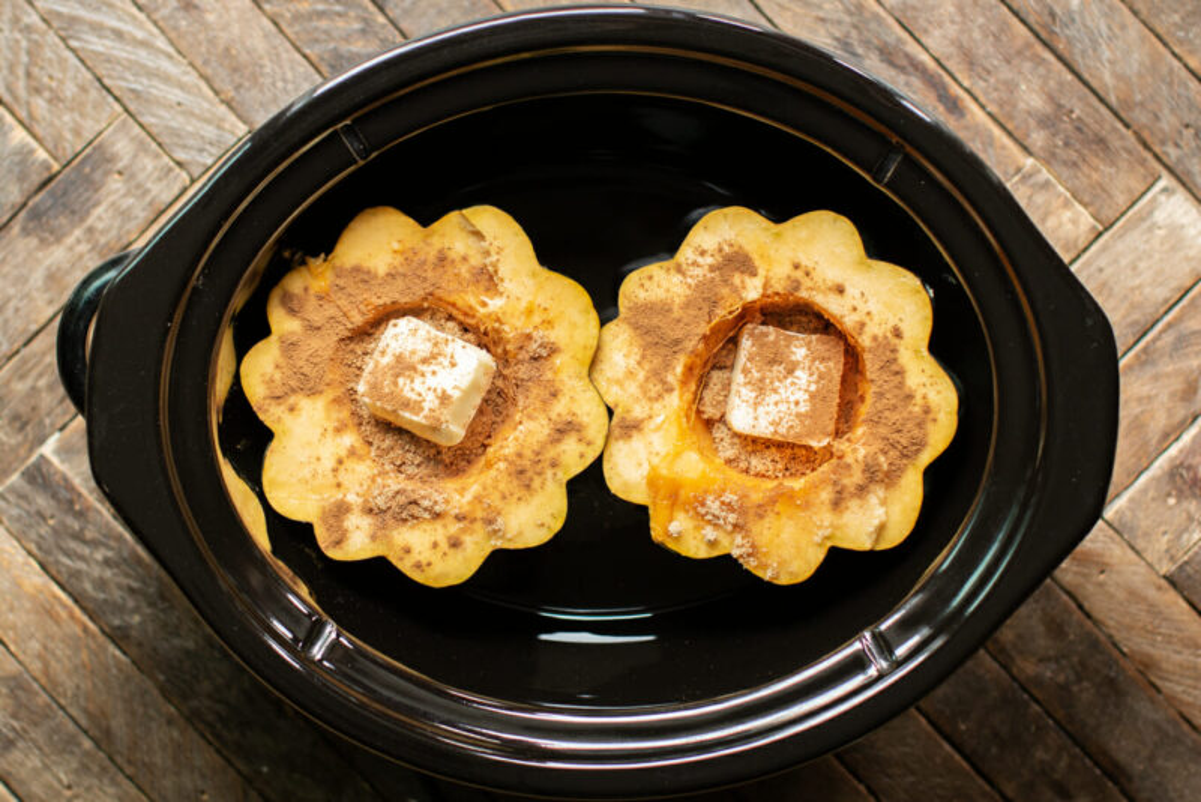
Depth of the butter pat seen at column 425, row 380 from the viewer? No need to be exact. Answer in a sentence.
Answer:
The depth of the butter pat seen at column 425, row 380 is 41 centimeters.
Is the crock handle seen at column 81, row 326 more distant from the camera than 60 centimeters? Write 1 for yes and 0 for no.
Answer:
0
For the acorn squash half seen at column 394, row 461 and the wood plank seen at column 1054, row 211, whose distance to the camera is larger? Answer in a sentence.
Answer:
As for the acorn squash half seen at column 394, row 461 and the wood plank seen at column 1054, row 211, the farther away is the wood plank.
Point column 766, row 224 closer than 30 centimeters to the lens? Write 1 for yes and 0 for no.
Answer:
0
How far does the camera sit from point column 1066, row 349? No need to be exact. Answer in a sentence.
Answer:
Seen from the camera, point column 1066, row 349 lies at a depth of 39 centimeters.
